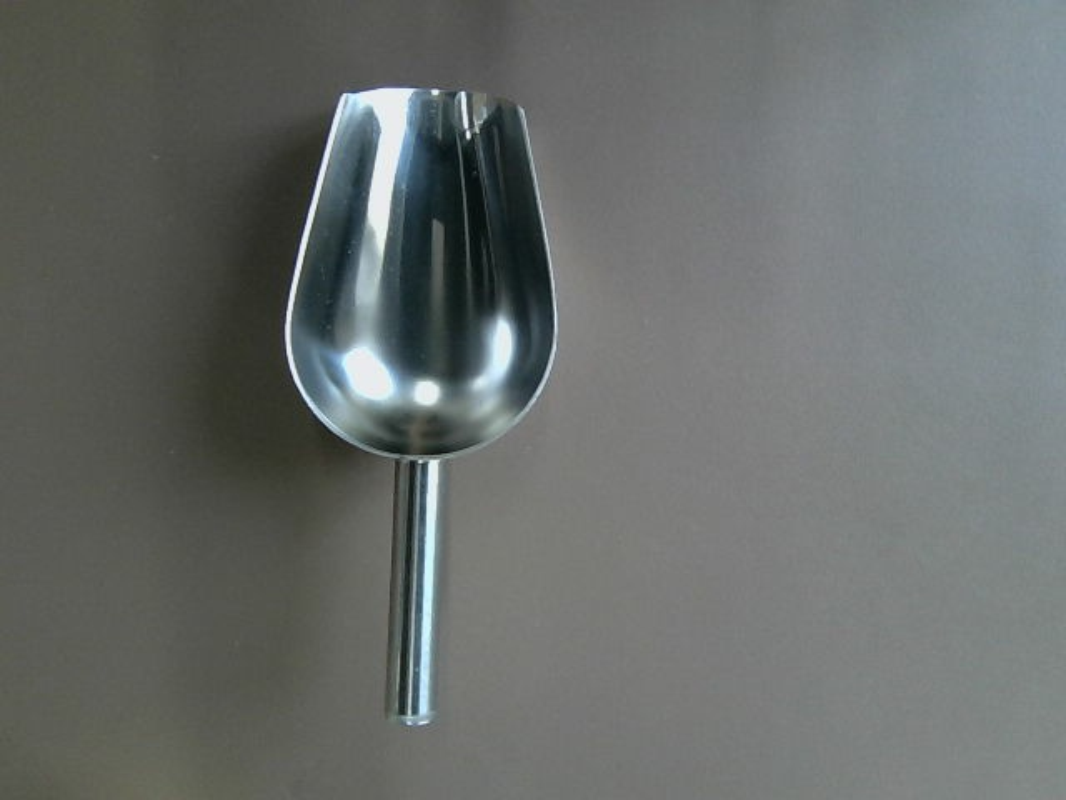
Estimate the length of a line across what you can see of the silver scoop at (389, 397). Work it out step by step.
True span ~ 8.0 cm
Opposite edges: (294, 377), (515, 424)
Span in the image = sqrt((515 - 294)**2 + (424 - 377)**2) = 226 px
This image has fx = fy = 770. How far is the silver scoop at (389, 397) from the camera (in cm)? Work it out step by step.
Distance = focal length * true span / span in the image = 770 * 8.0 / 226 = 27.3 cm
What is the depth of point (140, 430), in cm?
31.5
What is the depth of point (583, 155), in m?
0.313
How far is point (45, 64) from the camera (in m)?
0.300
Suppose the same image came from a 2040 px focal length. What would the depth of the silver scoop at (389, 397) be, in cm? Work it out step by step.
Distance = focal length * true span / span in the image = 2040 * 8.0 / 226 = 72.2 cm
